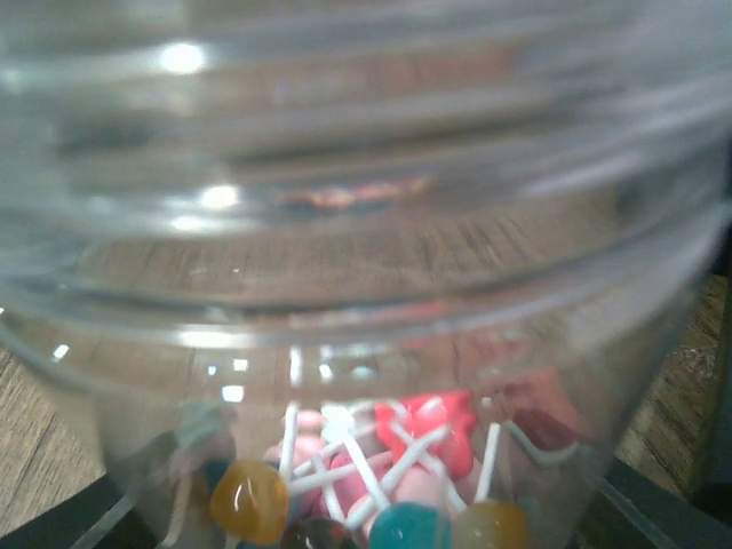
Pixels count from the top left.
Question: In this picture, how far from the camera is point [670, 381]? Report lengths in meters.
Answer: Point [670, 381] sits about 0.142 m away.

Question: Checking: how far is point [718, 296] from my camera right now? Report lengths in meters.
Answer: The depth is 0.170 m.

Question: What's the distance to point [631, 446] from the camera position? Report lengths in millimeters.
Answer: It's 126 mm away.

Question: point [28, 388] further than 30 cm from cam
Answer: No

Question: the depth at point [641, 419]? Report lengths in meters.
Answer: That's 0.132 m.

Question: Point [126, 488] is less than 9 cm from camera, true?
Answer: Yes

